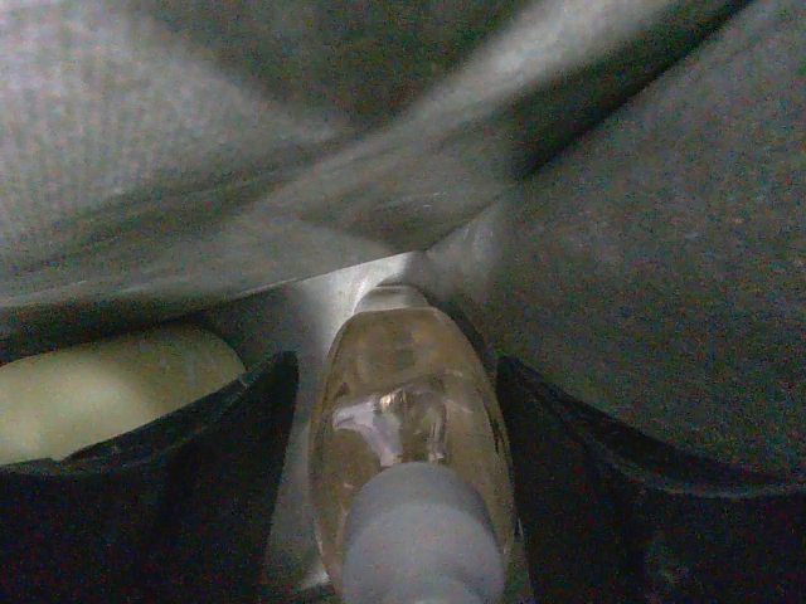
Q: From this vantage point, how far off is the orange translucent bottle at column 409, row 415 (centimetres)? Roughly is fine.
A: About 11 cm
Q: how far is the cream bottle at column 107, row 390 off the gripper centerline, left or right (centimetres)? Roughly is fine.
A: 9 cm left
Q: please estimate depth for the cream bottle at column 107, row 390
I need it in centimetres. Roughly is fine.
A: About 15 cm
